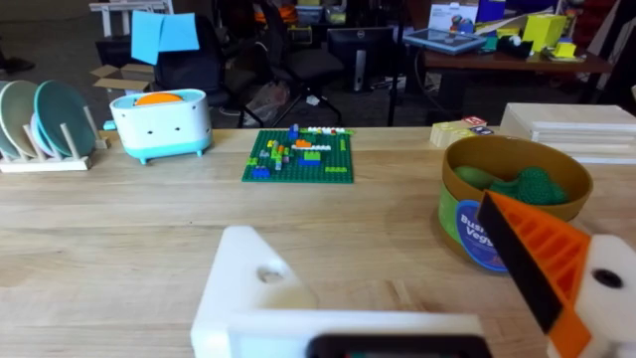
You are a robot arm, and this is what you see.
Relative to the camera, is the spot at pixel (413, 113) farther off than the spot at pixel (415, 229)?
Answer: yes
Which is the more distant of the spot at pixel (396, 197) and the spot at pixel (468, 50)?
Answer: the spot at pixel (468, 50)
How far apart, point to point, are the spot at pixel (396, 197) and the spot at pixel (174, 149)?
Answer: about 1.1 ft
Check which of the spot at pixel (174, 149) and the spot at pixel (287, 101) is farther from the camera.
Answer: the spot at pixel (287, 101)
